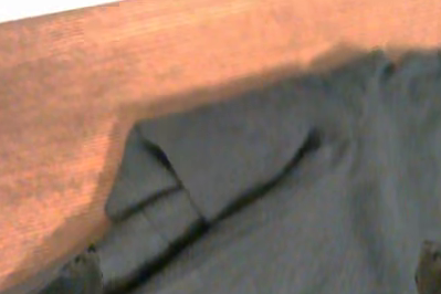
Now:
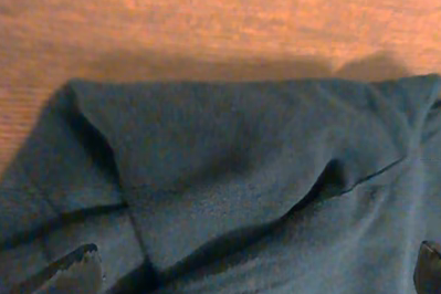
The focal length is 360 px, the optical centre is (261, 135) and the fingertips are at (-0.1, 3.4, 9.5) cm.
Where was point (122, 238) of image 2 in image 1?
[183, 203]
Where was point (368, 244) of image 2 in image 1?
[351, 182]
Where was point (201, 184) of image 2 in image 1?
[222, 163]
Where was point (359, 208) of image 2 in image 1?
[334, 158]
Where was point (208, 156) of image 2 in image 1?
[218, 147]
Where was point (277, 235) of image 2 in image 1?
[279, 185]
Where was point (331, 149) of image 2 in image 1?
[303, 123]
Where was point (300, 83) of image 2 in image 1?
[274, 85]
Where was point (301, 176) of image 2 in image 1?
[284, 146]
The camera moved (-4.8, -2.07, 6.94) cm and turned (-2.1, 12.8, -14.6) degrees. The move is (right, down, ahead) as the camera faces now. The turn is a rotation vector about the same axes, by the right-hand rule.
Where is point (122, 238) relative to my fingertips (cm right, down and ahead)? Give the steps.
In image 1: (183, 203)
Lens distortion: small
Without the rotation = (183, 203) rotated by (2.1, -12.8, 14.6) degrees = (80, 160)
Shift in y = 160 − 238 = -78 px
Pixels from centre = 160 − 135 = 25 px
Depth = (focal length × move down − pixels from centre × move ahead) ÷ shift = (360 × (-2.07) − 25 × 6.94) ÷ (-78) = (-745.2 − 173.5) ÷ (-78) = -918.7 ÷ (-78) = 11.8 cm
Right of the camera = (x − centre x) × depth ÷ focal length = (122 − 261) × 11.8 ÷ 360 = -4.6 cm
Down from the camera = (y − centre y) × depth ÷ focal length = (238 − 135) × 11.8 ÷ 360 = 3.4 cm
From the fingertips = (right, down, depth) − fingertips = (-4.6, 3.4, 11.8) − (-0.1, 3.4, 9.5) = (-4.5, 0.0, 2.3) cm
If I closed now, would that point be between the fingertips? no
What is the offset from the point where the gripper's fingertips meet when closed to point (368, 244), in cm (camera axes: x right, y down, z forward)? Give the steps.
In image 1: (351, 182)
Lens distortion: small
Without the rotation = (351, 182) rotated by (2.1, -12.8, 14.6) degrees = (257, 178)
Shift in x = 257 − 368 = -111 px
Pixels from centre = 257 − 261 = -4 px
Depth = (focal length × move right − pixels from centre × move ahead) ÷ shift = (360 × (-4.8) − (-4) × 6.94) ÷ (-111) = (-1728 − (-27.76)) ÷ (-111) = -1700.24 ÷ (-111) = 15.3 cm
Right of the camera = (x − centre x) × depth ÷ focal length = (368 − 261) × 15.3 ÷ 360 = 4.5 cm
Down from the camera = (y − centre y) × depth ÷ focal length = (244 − 135) × 15.3 ÷ 360 = 4.6 cm
From the fingertips = (right, down, depth) − fingertips = (4.5, 4.6, 15.3) − (-0.1, 3.4, 9.5) = (4.6, 1.2, 5.8) cm
If I closed now, would that point be between the fingertips? no
